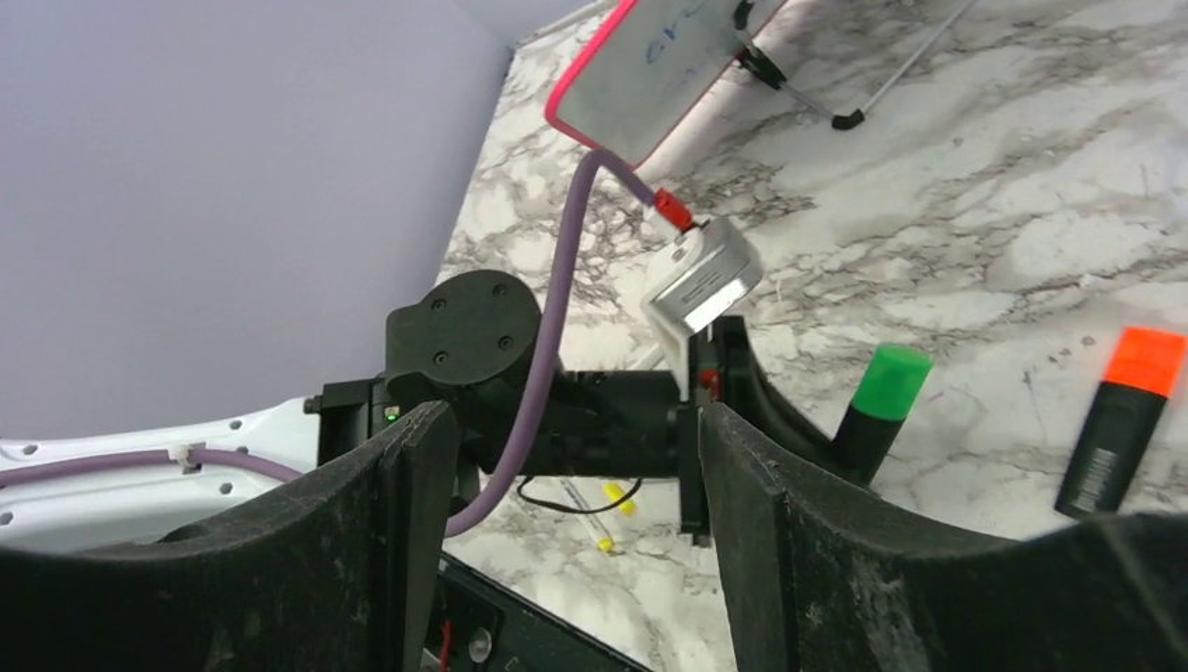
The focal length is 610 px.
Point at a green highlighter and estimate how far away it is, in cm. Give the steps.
Location: (901, 364)
Edge pixels: (852, 399), (901, 423)
Size in the image = √((901 − 852)² + (423 − 399)²) = 55 px
Physical size ≈ 2.5 cm
Depth = focal length × physical size / size in the image = 610 × 2.5 / 55 = 27.7 cm
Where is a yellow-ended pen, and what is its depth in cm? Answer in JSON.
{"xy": [591, 524], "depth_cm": 52.0}
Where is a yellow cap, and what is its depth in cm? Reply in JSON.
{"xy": [629, 507], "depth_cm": 50.7}
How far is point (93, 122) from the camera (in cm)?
63.2
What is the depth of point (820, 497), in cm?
8.5
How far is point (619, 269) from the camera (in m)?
0.613
